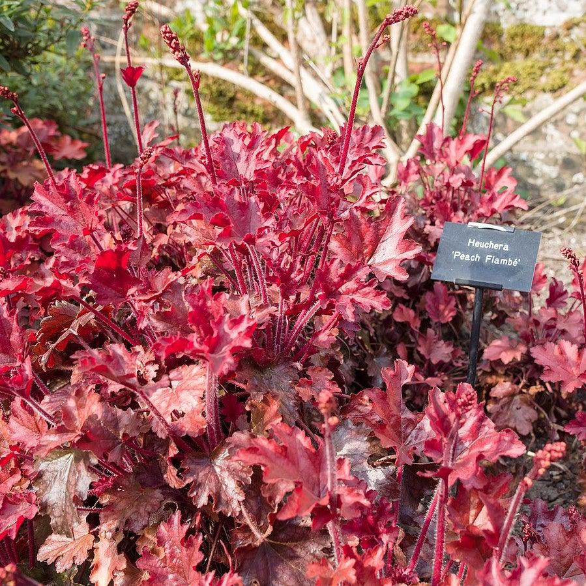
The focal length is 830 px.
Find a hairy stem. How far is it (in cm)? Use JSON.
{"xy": [332, 488], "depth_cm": 56.8}
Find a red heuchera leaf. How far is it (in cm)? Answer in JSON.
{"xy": [294, 470], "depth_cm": 58.4}
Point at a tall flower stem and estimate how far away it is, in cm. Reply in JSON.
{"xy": [361, 71], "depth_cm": 68.2}
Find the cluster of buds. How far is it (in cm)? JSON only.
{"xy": [544, 461], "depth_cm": 52.9}
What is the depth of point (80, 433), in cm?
63.6
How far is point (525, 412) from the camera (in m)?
0.940
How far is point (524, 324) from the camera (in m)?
0.963
